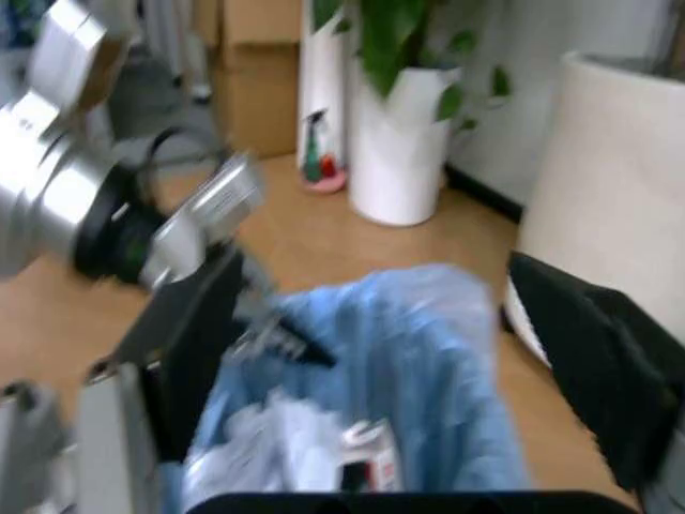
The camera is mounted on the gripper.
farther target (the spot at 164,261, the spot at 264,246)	the spot at 264,246
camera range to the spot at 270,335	28 centimetres
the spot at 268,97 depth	156 centimetres
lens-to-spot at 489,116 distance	137 centimetres
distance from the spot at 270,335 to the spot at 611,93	65 centimetres
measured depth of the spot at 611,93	58 centimetres
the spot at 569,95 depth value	66 centimetres
